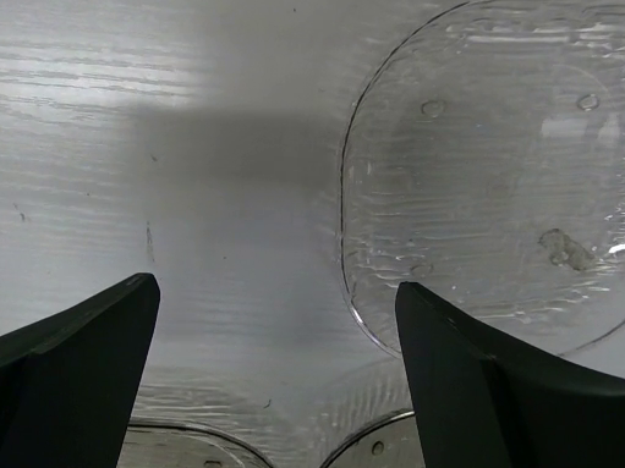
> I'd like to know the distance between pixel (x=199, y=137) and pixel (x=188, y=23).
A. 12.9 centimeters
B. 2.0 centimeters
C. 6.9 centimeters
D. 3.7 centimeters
D. 3.7 centimeters
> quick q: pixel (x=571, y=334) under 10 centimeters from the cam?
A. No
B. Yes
A. No
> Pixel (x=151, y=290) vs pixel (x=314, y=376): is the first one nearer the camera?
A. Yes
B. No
A. Yes
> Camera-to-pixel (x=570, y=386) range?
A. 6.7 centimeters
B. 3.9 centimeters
A. 6.7 centimeters
